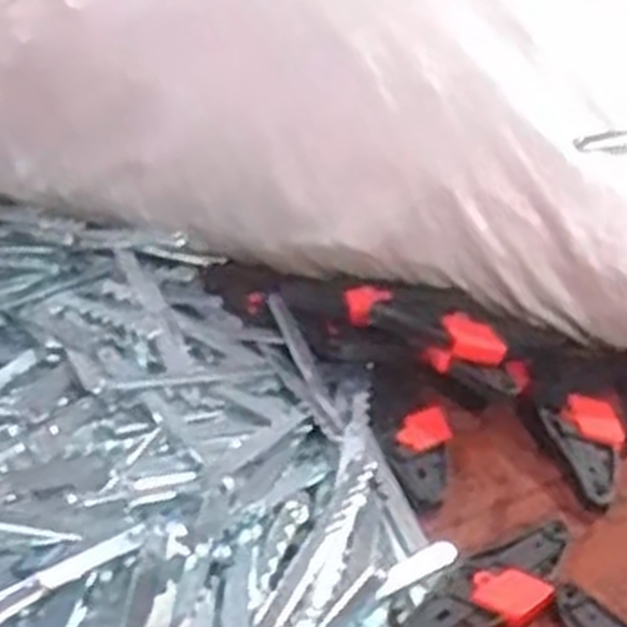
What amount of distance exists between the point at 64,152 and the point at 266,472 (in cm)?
31.0

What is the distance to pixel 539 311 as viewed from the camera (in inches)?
28.41

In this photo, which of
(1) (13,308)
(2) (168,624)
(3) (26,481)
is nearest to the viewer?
(2) (168,624)

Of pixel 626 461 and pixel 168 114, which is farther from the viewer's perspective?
pixel 168 114

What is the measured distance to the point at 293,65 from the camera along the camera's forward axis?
738mm

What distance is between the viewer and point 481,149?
0.70 metres

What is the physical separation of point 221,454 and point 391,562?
0.11 meters

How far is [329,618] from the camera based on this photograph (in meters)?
0.54

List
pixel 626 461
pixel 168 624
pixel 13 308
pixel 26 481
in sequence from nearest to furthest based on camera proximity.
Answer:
pixel 168 624 < pixel 26 481 < pixel 626 461 < pixel 13 308

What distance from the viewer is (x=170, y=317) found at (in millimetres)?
713

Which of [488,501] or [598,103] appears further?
[598,103]

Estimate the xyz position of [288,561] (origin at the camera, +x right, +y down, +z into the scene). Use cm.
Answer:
(-1.3, 12.8, 56.7)

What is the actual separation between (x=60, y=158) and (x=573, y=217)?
36.4cm

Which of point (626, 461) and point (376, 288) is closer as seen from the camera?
point (626, 461)

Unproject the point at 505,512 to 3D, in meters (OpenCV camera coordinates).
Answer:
(0.112, 0.116, 0.630)

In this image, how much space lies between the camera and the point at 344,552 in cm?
58.3

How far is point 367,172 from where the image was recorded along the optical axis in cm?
74.4

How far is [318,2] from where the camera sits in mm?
737

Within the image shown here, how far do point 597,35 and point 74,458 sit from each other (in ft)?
1.53

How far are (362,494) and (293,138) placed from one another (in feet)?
0.83

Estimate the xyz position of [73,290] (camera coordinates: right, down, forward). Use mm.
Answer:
(-156, -15, 739)

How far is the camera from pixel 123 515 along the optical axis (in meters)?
0.56

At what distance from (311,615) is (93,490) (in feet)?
0.42
